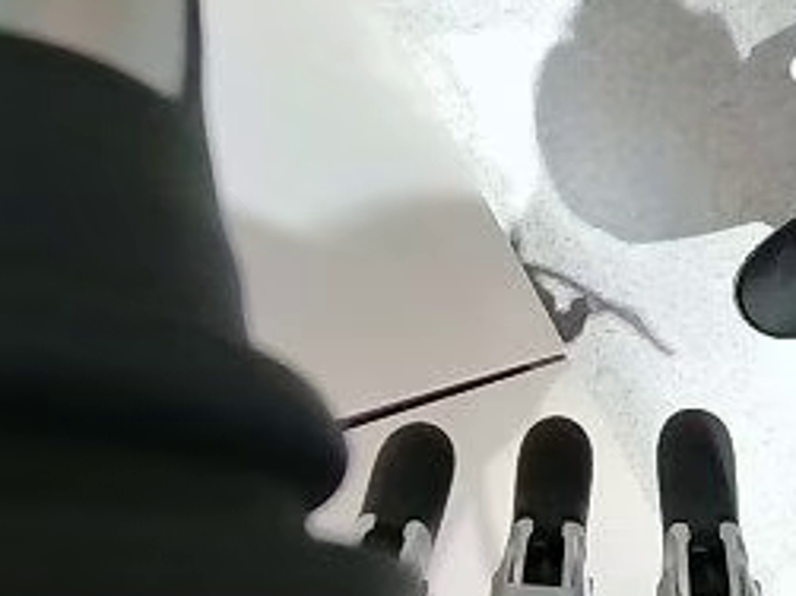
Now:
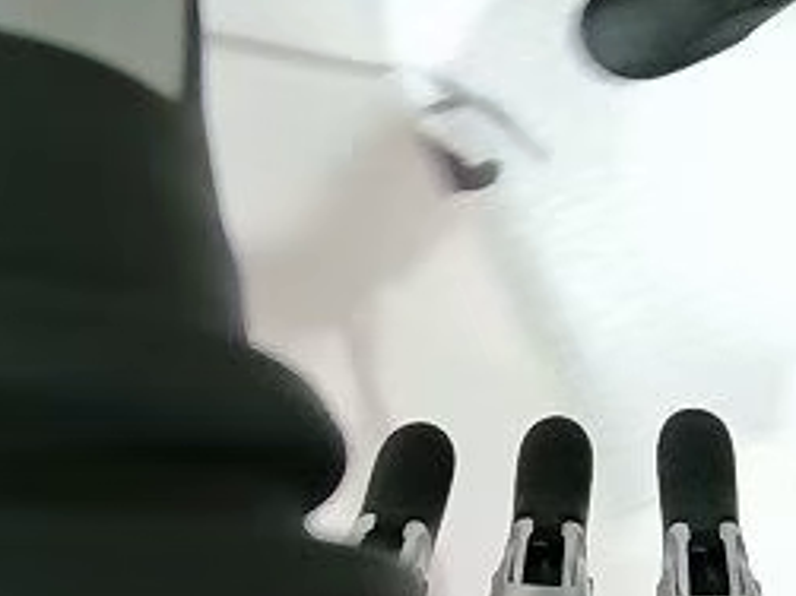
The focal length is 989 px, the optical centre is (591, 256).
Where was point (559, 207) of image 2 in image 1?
hidden
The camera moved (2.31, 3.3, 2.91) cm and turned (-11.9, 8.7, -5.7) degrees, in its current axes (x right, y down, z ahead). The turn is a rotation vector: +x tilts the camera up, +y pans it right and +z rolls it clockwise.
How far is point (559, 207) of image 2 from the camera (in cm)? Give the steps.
In image 1: hidden, so can't triangulate
Estimated depth ≈ 56.9 cm
